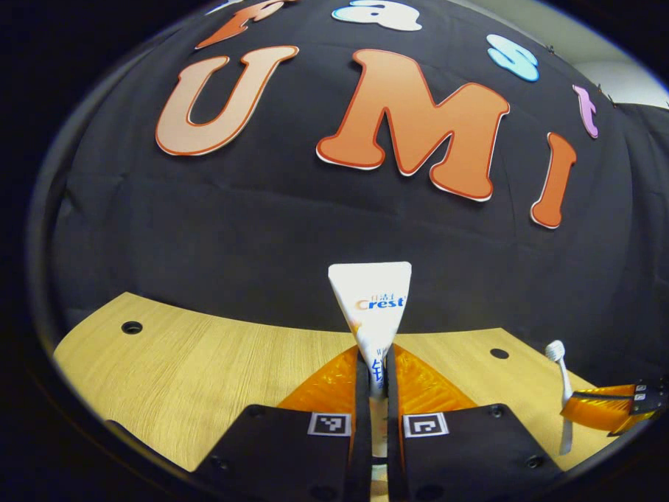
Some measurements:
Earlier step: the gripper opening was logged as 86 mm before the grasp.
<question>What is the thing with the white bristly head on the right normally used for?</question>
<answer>It's normally used for brushing teeth.</answer>
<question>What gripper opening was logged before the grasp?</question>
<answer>86 mm</answer>
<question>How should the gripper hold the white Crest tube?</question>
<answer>Gently, without squeezing hard.</answer>
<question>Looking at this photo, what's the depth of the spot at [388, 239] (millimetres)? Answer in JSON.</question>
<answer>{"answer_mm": 453}</answer>
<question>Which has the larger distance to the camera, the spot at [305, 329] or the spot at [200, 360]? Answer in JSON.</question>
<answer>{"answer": "spot at [305, 329]"}</answer>
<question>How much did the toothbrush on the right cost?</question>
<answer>I can't tell its price from the photo.</answer>
